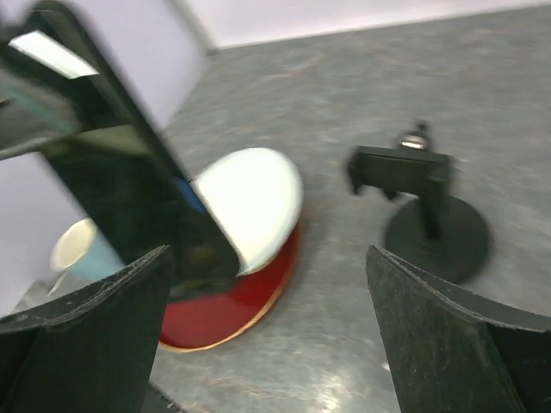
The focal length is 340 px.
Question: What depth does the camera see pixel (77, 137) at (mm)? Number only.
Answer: 156

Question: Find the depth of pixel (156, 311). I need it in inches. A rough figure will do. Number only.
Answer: 5

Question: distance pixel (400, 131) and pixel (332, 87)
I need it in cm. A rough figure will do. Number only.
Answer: 18

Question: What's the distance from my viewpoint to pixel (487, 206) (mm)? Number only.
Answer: 374

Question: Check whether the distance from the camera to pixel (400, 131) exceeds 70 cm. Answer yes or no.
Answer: no

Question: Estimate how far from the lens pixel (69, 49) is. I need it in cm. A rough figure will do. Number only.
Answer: 14

